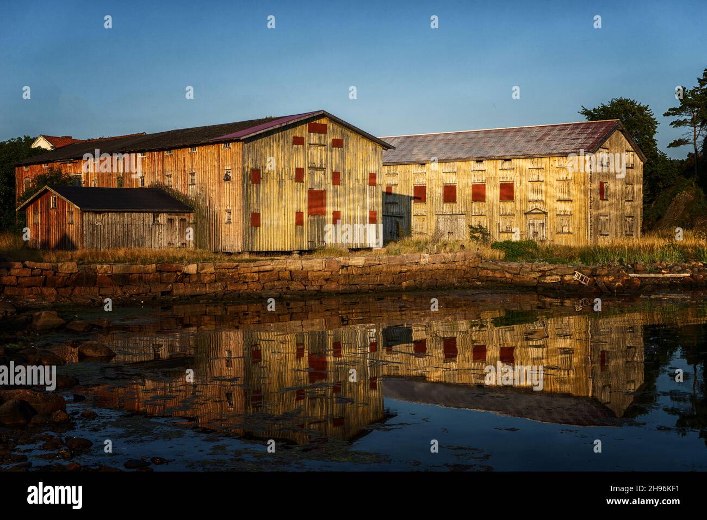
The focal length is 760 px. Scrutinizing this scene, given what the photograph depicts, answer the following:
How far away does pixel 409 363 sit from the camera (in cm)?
1412

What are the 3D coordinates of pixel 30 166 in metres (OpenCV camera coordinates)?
(-18.97, -5.51, 44.72)

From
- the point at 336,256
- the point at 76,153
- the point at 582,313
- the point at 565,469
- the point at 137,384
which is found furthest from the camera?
the point at 76,153

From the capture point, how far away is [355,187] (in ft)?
122

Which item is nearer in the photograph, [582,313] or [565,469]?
[565,469]

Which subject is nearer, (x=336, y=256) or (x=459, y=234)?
(x=336, y=256)

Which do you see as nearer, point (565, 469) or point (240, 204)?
point (565, 469)

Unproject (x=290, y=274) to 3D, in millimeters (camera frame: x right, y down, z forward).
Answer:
(-2354, 540, 28516)

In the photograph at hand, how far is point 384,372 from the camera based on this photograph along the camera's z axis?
13.2m

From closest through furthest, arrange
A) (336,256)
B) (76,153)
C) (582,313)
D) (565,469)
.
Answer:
(565,469), (582,313), (336,256), (76,153)

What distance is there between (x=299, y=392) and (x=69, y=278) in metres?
15.5

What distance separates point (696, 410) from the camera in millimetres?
10500

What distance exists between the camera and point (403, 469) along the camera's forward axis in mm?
7887

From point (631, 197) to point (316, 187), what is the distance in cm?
2047

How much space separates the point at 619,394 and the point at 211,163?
2622cm

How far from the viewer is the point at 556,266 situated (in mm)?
32000

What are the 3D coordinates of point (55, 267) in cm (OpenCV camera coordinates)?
(-962, 25, 2453)

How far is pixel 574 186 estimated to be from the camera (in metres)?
41.9

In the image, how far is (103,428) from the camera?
9.41m

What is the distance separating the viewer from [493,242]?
3988cm

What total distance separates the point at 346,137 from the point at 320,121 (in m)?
1.70

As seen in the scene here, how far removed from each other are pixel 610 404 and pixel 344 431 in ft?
13.3

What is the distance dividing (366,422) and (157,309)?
14519 millimetres
